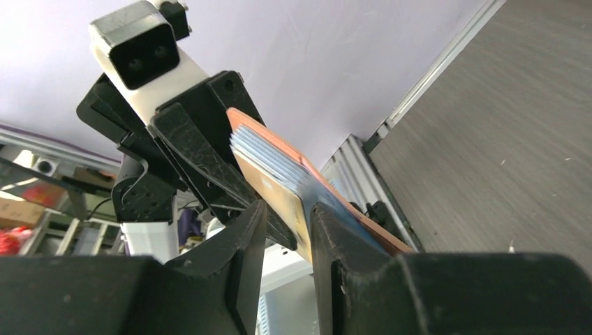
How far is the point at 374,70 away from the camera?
63.4 centimetres

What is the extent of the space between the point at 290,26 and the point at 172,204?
1.282 feet

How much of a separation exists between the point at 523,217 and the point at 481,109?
0.179 metres

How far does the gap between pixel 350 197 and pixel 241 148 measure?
0.523 metres

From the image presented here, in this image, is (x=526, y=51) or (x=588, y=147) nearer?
(x=588, y=147)

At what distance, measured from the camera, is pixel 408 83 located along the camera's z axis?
66.5cm

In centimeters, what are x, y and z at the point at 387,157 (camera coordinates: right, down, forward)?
(19.1, -2.8, 60.4)

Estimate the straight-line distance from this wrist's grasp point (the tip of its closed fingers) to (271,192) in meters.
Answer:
0.022

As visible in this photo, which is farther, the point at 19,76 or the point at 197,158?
the point at 19,76

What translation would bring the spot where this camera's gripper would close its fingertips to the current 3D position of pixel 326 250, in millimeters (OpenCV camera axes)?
(13, 6, -59)

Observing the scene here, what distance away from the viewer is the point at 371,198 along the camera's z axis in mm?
606

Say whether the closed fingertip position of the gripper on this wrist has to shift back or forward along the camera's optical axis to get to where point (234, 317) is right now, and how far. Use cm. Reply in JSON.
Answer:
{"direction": "back", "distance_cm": 7.8}

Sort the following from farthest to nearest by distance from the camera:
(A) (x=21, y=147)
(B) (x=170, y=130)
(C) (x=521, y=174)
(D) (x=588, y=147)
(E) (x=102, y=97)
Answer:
(A) (x=21, y=147) → (C) (x=521, y=174) → (D) (x=588, y=147) → (E) (x=102, y=97) → (B) (x=170, y=130)

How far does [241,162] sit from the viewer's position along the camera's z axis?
17.1cm

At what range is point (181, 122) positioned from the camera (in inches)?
7.53

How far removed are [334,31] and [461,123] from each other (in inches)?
11.07

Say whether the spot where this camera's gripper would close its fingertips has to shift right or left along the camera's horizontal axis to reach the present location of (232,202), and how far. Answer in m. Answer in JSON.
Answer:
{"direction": "left", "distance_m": 0.040}

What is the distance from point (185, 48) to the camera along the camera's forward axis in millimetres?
540

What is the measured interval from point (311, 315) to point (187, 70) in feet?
1.933

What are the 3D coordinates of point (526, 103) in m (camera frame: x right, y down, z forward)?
(0.322, -0.093, 0.411)

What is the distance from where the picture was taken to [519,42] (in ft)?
1.457

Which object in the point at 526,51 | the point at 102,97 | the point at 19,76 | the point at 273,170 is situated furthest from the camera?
the point at 19,76

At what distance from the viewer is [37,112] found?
561mm

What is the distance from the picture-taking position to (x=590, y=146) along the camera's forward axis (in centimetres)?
33.8

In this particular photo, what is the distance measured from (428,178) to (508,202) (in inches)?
5.17

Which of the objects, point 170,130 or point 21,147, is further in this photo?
point 21,147

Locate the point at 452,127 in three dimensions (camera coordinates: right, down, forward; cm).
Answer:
(26.5, -7.3, 49.9)
